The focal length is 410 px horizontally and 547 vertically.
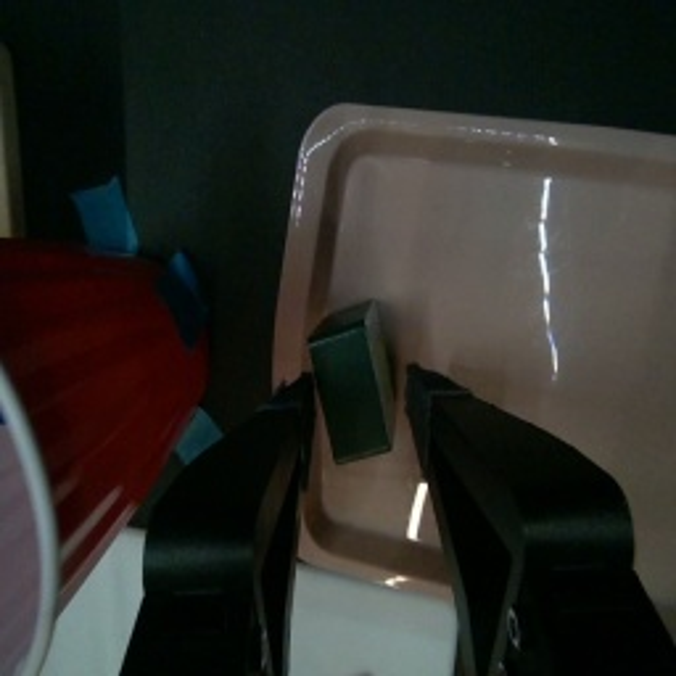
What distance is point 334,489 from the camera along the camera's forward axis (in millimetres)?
199

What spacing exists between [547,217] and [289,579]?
13.7 cm

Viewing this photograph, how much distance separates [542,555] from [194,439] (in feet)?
0.563

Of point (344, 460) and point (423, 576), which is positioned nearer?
point (344, 460)

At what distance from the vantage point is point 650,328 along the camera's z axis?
0.528 ft

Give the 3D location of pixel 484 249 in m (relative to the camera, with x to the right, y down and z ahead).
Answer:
(0.059, -0.027, 0.168)

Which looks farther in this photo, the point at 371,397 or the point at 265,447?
the point at 371,397

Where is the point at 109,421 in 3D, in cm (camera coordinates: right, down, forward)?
(-7.2, 1.9, 12.8)

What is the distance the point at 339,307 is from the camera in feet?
0.600

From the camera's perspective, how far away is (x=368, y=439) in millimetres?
151

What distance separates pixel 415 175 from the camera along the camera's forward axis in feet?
0.551

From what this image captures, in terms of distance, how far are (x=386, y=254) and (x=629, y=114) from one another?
0.097 m

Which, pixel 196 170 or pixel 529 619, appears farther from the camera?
pixel 196 170

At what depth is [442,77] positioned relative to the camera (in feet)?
0.528

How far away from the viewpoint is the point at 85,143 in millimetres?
195

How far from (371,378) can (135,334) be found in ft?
0.284

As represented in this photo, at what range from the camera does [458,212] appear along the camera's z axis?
0.168 metres

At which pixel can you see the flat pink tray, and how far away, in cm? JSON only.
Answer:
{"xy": [516, 265], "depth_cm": 16.7}
